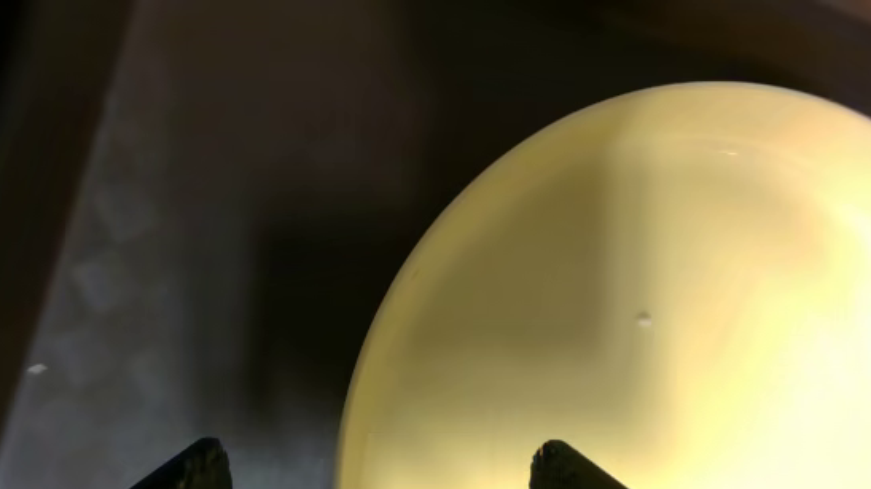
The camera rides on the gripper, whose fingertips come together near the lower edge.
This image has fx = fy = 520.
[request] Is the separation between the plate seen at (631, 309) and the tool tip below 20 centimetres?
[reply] yes
